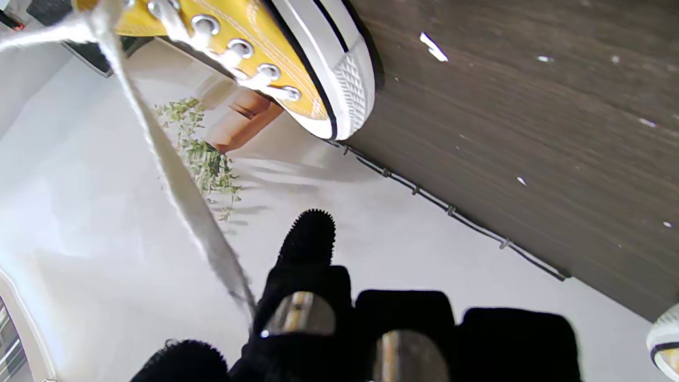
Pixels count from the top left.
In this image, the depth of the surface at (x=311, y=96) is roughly 0.186 metres.
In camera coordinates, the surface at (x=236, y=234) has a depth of 0.489 metres.
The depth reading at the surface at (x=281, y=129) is 0.541 metres.
